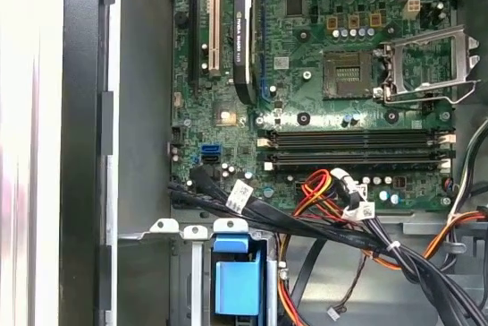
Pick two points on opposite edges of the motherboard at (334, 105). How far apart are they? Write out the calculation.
Physical size ≈ 24.2 cm
Edges: (172, 105), (451, 105)
Size in pixels = 451 - 172 = 279 px
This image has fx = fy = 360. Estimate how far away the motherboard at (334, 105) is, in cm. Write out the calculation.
Distance from the camera = focal length * physical size / size in pixels = 360 * 24.2 / 279 = 31.2 cm
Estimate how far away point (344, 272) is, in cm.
32.2
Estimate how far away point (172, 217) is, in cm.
33.3
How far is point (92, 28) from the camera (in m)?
0.171
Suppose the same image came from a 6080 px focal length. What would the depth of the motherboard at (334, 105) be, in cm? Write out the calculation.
Distance from the camera = focal length * physical size / size in pixels = 6080 * 24.2 / 279 = 527.4 cm
